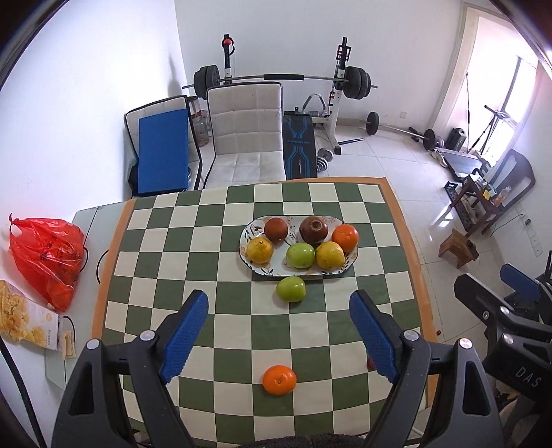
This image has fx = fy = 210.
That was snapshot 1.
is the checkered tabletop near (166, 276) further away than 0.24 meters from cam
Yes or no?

Yes

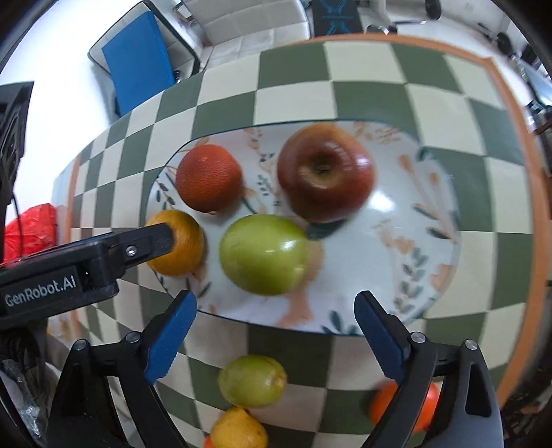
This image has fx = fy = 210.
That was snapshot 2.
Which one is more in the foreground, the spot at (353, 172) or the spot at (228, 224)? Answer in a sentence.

Of the spot at (353, 172) and the spot at (228, 224), the one in front from the camera's view is the spot at (353, 172).

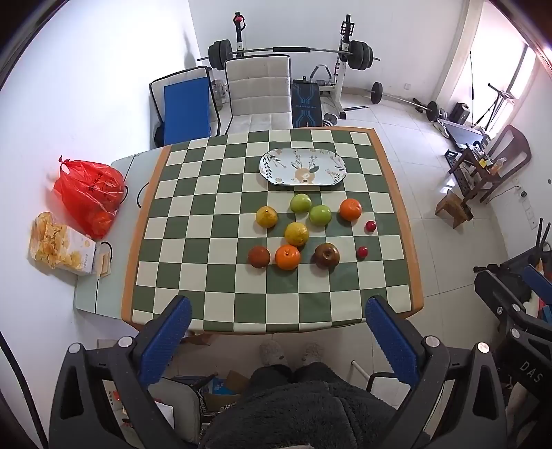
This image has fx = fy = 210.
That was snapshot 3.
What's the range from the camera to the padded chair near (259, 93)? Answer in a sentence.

The padded chair near (259, 93) is at a depth of 1.123 meters.

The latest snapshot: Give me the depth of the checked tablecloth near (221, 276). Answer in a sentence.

The distance between the lens and the checked tablecloth near (221, 276) is 0.523 meters.

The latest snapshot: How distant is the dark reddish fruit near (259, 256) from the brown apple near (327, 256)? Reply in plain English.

Straight-line distance, the brown apple near (327, 256) to the dark reddish fruit near (259, 256): 0.162 meters.

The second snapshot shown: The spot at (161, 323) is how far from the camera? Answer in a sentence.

Relative to the camera, the spot at (161, 323) sits at a depth of 0.078 meters.

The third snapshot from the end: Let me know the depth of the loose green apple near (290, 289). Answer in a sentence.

From where the picture was taken, the loose green apple near (290, 289) is about 0.405 meters away.

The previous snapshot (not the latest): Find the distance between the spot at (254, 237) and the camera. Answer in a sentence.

From the lens, the spot at (254, 237) is about 0.126 meters away.

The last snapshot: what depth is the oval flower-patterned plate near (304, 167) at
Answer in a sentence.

From the lens, the oval flower-patterned plate near (304, 167) is about 0.652 meters away.

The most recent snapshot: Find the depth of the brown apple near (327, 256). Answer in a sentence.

The depth at the brown apple near (327, 256) is 0.490 meters.

